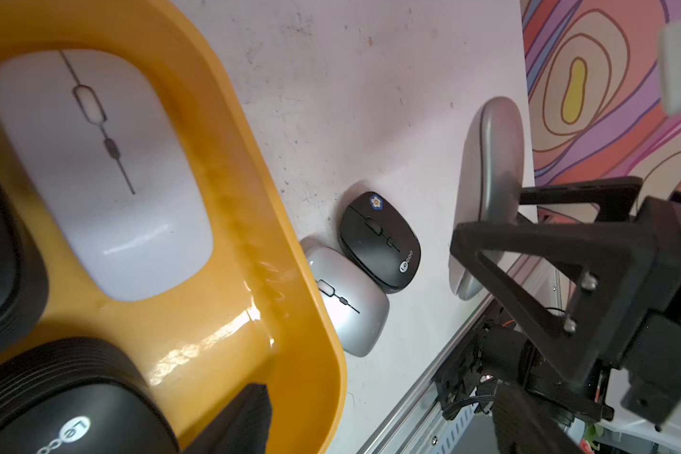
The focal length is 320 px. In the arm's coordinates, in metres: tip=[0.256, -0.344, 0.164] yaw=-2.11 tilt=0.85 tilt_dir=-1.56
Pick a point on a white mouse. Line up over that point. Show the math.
White mouse: pixel (80, 112)
Spot straight below the gripper: (215, 297)
Offset right in the picture ≈ -0.058 m
Offset up in the picture ≈ 0.091 m
Picture right, in the arm's axes = (cos(yaw), sin(yaw)) = (cos(-2.11), sin(-2.11)) = (-0.513, -0.858)
Picture up, in the arm's axes = (-sin(yaw), cos(yaw)) = (0.858, -0.513)
Move = offset right × picture right + offset up × picture up = -0.058 × (-0.513, -0.858) + 0.091 × (0.858, -0.513) = (0.108, 0.003) m
Goal = tip + move = (0.256, -0.344) + (0.108, 0.003) = (0.364, -0.341) m
Length of the move = √(0.108² + 0.003²) = 0.108 m
Lined up before the move (within 0.02 m)? 0.108 ≥ 0.02, so no
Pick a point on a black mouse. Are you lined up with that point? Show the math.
Black mouse: pixel (379, 241)
Spot straight below the gripper: (215, 297)
Offset right in the picture ≈ 0.119 m
Offset up in the picture ≈ 0.023 m
Picture right, in the arm's axes = (cos(yaw), sin(yaw)) = (cos(-2.11), sin(-2.11)) = (-0.513, -0.858)
Picture up, in the arm's axes = (-sin(yaw), cos(yaw)) = (0.858, -0.513)
Move = offset right × picture right + offset up × picture up = 0.119 × (-0.513, -0.858) + 0.023 × (0.858, -0.513) = (-0.041, -0.114) m
Goal = tip + move = (0.256, -0.344) + (-0.041, -0.114) = (0.215, -0.458) m
Length of the move = √((-0.041)² + (-0.114)²) = 0.121 m
Lined up (within 0.02 m)? 0.121 ≥ 0.02, so no
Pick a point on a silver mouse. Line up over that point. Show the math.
Silver mouse: pixel (357, 303)
Spot straight below the gripper: (215, 297)
Offset right in the picture ≈ 0.096 m
Offset up in the picture ≈ -0.020 m
Picture right, in the arm's axes = (cos(yaw), sin(yaw)) = (cos(-2.11), sin(-2.11)) = (-0.513, -0.858)
Picture up, in the arm's axes = (-sin(yaw), cos(yaw)) = (0.858, -0.513)
Move = offset right × picture right + offset up × picture up = 0.096 × (-0.513, -0.858) + (-0.020) × (0.858, -0.513) = (-0.066, -0.072) m
Goal = tip + move = (0.256, -0.344) + (-0.066, -0.072) = (0.190, -0.416) m
Length of the move = √((-0.066)² + (-0.072)²) = 0.098 m
Lined up before the move (within 0.02 m)? 0.098 ≥ 0.02, so no
